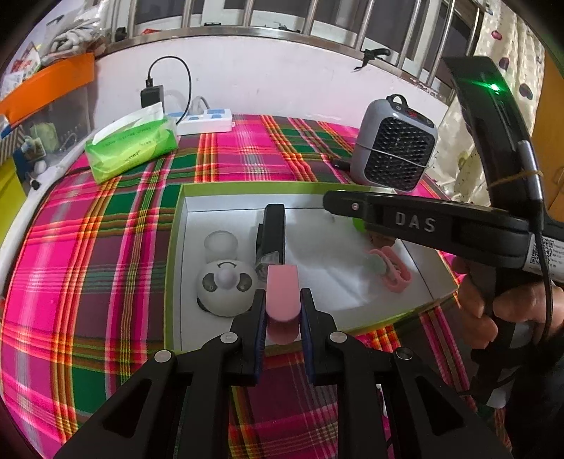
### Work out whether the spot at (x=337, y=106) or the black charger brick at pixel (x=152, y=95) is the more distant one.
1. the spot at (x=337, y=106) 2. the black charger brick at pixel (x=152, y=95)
1.

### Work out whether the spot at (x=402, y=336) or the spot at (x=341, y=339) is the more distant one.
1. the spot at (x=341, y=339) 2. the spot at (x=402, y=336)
2.

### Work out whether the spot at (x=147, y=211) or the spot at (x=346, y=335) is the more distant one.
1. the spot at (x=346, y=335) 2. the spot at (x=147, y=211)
2.

